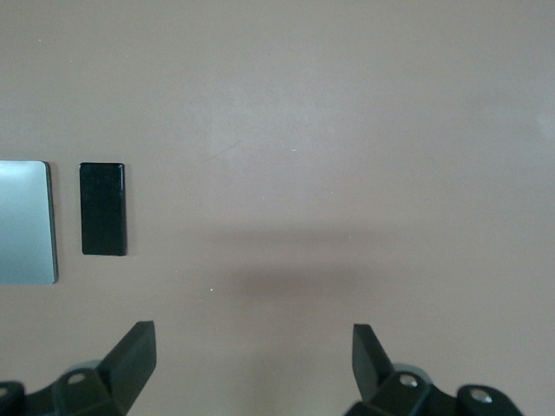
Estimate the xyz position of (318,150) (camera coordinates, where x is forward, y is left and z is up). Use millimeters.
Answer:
(558, -65, 98)

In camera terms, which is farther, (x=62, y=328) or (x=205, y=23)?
(x=62, y=328)

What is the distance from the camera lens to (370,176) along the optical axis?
0.564m

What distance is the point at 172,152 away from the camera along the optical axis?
556 mm

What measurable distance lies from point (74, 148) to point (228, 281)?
1.118 ft

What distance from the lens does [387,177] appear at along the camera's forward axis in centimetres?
56.4

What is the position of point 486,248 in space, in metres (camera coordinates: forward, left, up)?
(0.579, -0.360, -0.068)

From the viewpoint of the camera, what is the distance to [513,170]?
1.847 ft

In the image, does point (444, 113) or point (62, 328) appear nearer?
point (444, 113)

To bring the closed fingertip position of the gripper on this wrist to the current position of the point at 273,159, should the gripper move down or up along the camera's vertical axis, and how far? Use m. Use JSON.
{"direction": "up", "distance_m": 0.144}

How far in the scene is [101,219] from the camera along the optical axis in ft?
1.845

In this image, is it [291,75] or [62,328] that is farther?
[62,328]

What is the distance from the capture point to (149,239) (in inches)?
22.58

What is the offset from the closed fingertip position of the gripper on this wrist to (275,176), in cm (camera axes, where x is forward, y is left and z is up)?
(39.9, -0.3, 11.5)

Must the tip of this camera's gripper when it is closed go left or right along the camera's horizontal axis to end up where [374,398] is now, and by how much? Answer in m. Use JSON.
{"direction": "right", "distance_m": 0.039}

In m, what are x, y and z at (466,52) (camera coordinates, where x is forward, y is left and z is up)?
(0.539, -0.302, 0.255)

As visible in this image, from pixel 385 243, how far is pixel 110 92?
20.58 inches

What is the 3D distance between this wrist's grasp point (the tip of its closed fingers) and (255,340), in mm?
466

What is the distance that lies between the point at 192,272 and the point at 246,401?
0.261 metres

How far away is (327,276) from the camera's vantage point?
0.583 meters

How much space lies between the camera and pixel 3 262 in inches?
22.30

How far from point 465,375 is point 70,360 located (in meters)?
0.715

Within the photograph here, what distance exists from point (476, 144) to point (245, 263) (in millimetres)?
438

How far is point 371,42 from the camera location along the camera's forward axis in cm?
53.7

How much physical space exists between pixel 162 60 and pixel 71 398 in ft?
1.793
